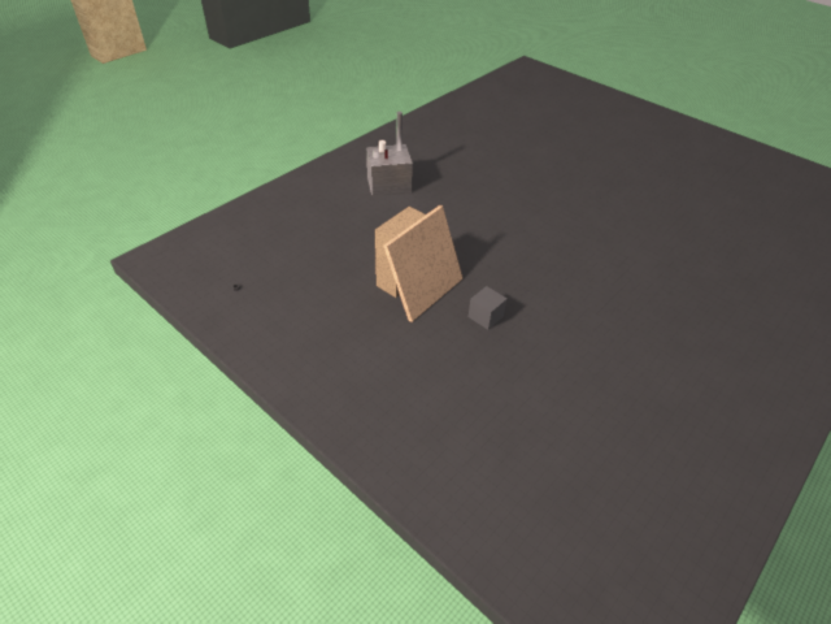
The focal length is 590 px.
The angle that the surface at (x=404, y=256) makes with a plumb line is 23°.
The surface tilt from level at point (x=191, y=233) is 0°.
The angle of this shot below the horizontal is 46°.
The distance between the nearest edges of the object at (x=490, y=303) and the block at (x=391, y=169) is 0.292 metres.
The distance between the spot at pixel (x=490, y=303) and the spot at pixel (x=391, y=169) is 0.332 metres.
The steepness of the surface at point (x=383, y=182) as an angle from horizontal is 90°.
